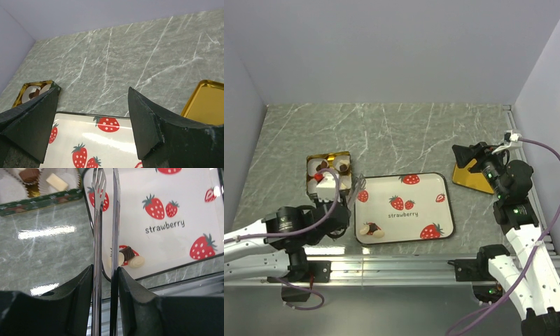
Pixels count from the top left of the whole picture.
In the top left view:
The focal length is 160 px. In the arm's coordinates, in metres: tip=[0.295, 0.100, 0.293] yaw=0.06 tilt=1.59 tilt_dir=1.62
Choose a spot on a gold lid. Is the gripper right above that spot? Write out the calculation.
Gold lid: pixel (207, 101)
Where the gripper would land: (157, 157)
Offset right in the picture ≈ 0.134 m
Offset up in the picture ≈ 0.100 m
Picture right, in the arm's axes = (cos(yaw), sin(yaw)) = (cos(0.06), sin(0.06)) = (0.998, 0.060)
Picture up, in the arm's axes = (-sin(yaw), cos(yaw)) = (-0.060, 0.998)
Move = offset right × picture right + offset up × picture up = 0.134 × (0.998, 0.060) + 0.100 × (-0.060, 0.998) = (0.128, 0.108) m
Target = tip + move = (0.295, 0.100) + (0.128, 0.108) = (0.423, 0.208) m
Length of the move = √(0.128² + 0.108²) = 0.167 m
Lined up (within 0.02 m)? 0.167 ≥ 0.02, so no
